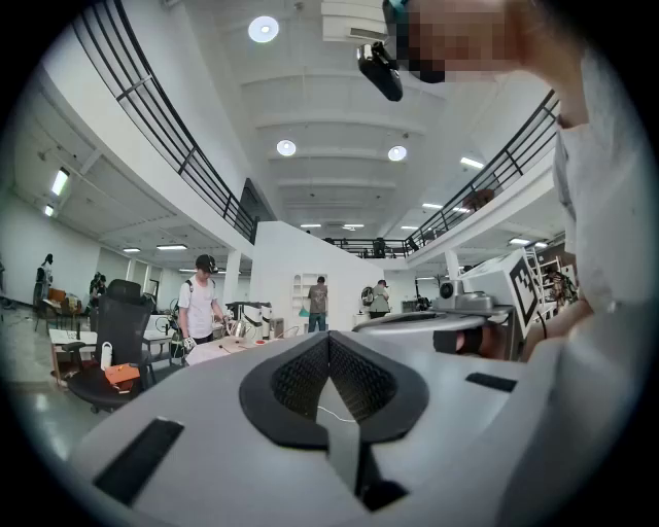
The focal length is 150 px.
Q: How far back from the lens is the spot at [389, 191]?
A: By my estimate, the spot at [389, 191] is 615 cm from the camera.
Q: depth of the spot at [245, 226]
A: The distance between the camera and the spot at [245, 226] comes out to 426 cm.
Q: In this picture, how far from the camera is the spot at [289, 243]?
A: Measured from the camera, the spot at [289, 243] is 435 cm away.
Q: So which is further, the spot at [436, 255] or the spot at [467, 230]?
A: As for the spot at [436, 255] and the spot at [467, 230], the farther away is the spot at [436, 255].
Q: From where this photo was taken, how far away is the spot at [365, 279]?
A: The distance between the lens and the spot at [365, 279] is 426 cm.
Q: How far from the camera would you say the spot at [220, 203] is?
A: From where the picture was taken, the spot at [220, 203] is about 302 cm away.
